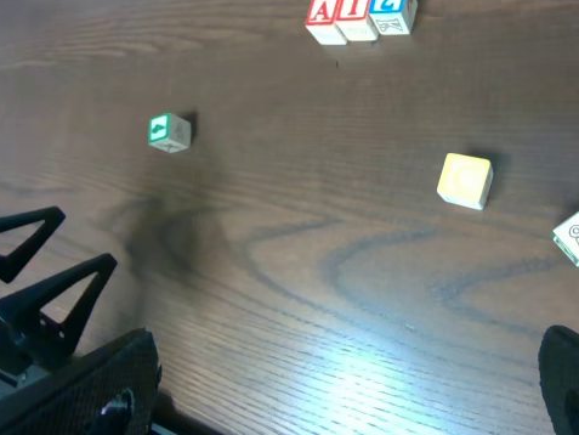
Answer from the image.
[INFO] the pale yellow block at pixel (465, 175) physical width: 32 mm
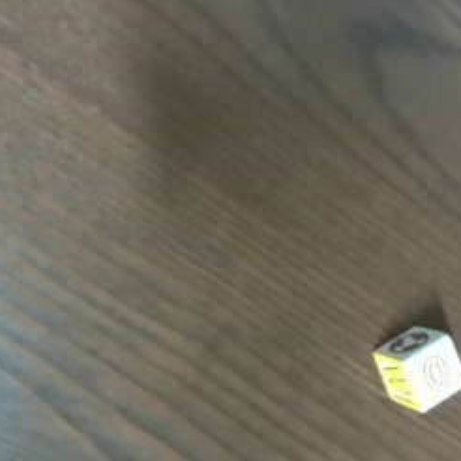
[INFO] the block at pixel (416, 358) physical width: 42 mm
